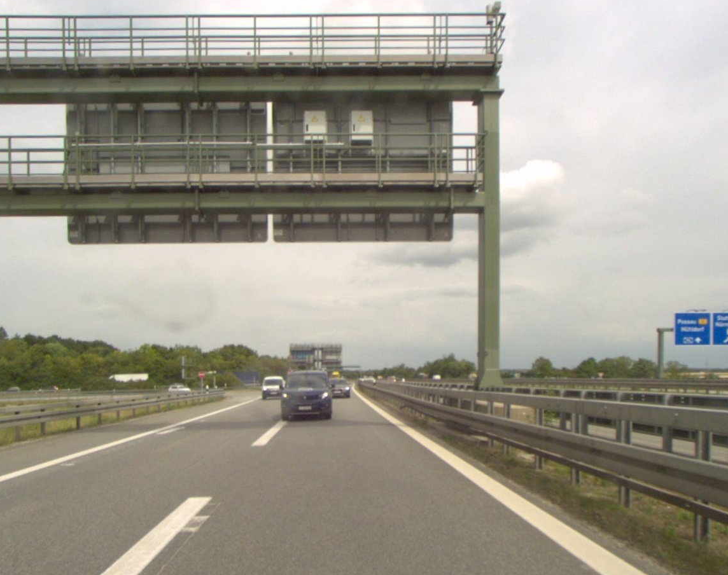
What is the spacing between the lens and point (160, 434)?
55.9 ft

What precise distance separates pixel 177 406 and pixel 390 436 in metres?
21.3

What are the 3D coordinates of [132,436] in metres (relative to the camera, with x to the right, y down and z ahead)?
(-7.11, 4.51, 16.76)

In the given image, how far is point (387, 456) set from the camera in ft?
37.3

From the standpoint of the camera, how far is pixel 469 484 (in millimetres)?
8289

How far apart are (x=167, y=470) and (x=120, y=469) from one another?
1.21 meters

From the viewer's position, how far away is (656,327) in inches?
2906

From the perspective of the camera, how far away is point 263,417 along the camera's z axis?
2321 cm

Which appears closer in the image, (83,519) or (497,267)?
(83,519)

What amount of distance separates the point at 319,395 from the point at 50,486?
11.7m

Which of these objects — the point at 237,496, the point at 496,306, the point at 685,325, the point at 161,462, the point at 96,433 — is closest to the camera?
the point at 237,496

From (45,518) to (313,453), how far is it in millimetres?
6173

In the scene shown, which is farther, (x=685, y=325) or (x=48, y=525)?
(x=685, y=325)

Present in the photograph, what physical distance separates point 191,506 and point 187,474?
272 cm

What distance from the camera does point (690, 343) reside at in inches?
2871

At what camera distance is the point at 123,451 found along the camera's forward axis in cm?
1298

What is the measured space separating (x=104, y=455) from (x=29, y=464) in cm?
154

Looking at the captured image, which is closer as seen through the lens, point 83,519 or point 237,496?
point 83,519

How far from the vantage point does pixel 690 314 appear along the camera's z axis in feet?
241

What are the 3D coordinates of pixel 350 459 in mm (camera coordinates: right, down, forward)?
(-288, 3356, 10921)

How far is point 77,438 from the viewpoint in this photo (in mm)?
16282

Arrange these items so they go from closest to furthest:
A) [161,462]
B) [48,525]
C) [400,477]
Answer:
[48,525] < [400,477] < [161,462]

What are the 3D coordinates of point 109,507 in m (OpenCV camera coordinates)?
(-3.42, 2.93, 7.18)
